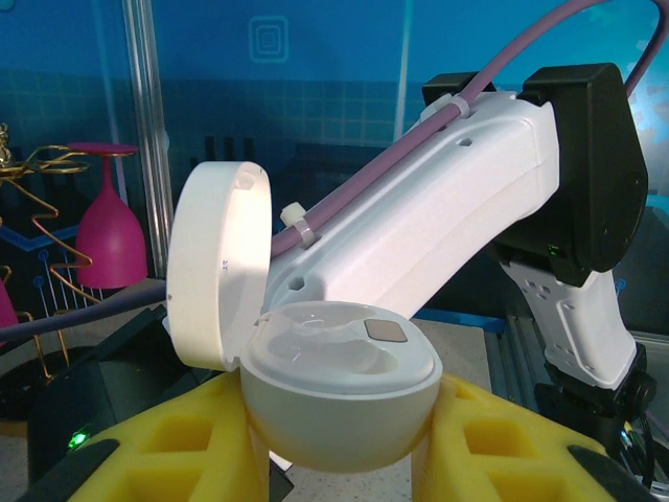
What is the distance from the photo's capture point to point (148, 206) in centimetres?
85.8

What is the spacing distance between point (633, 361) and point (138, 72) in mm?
889

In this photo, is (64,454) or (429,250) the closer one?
(64,454)

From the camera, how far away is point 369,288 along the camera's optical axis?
0.495 ft

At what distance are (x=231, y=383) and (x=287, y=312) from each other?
2.1 cm

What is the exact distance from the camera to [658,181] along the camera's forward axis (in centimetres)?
63.4

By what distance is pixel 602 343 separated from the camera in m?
0.34

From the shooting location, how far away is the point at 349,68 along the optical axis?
0.70 metres

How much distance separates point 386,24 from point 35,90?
1.830 feet

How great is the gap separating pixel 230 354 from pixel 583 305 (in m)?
0.28

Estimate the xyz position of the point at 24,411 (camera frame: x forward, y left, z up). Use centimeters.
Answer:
(46.8, 36.0, -18.7)

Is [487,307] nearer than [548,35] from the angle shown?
No

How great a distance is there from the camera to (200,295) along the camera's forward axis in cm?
6.9

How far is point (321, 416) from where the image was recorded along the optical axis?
6.4cm

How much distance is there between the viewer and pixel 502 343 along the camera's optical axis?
27.12 inches

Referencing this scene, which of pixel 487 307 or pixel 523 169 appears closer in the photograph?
pixel 523 169

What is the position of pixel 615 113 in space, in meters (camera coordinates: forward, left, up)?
(0.182, -0.127, 0.062)

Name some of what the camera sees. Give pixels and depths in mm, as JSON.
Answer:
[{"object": "open white charging case", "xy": [340, 392], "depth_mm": 64}]
